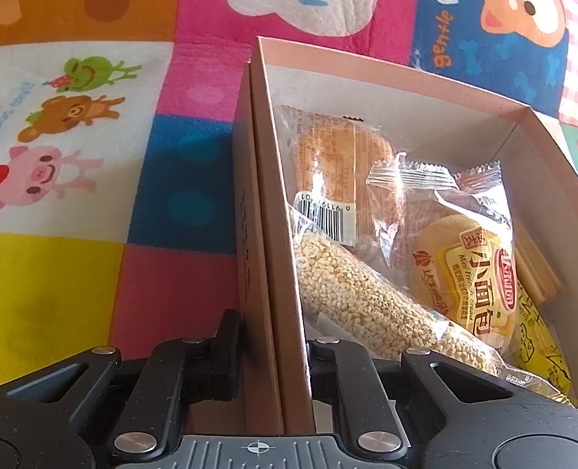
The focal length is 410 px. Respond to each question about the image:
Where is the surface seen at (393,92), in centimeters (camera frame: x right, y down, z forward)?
(6.1, -8.1, 22.3)

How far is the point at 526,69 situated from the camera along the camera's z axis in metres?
0.348

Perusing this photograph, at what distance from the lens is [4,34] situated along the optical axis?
0.798 ft

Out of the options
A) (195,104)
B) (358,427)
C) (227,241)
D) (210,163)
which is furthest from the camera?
(195,104)

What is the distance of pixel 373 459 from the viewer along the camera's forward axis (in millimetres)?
58

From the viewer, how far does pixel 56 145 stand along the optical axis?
0.684 feet

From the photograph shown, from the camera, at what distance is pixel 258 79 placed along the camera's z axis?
16.5 centimetres

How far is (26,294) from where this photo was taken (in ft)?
0.494

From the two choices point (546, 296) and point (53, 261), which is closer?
point (53, 261)

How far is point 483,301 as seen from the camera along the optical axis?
15.5 cm

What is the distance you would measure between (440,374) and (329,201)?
0.345ft

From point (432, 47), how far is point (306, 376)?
33.2 centimetres

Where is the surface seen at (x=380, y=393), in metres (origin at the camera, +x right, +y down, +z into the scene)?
(0.018, 0.031, 0.075)

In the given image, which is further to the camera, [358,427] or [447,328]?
[447,328]

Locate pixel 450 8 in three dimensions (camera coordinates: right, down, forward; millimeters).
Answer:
(151, -204, 315)

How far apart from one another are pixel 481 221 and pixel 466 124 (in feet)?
0.337

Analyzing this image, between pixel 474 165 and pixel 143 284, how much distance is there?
0.225 m

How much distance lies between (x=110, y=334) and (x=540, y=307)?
0.225m

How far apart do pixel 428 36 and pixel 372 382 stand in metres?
0.335

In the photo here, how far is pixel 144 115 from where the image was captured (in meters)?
0.235

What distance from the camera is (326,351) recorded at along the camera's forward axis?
9.6 centimetres

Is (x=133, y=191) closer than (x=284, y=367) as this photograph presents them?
No

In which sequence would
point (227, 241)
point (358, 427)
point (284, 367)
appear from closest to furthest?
point (358, 427), point (284, 367), point (227, 241)
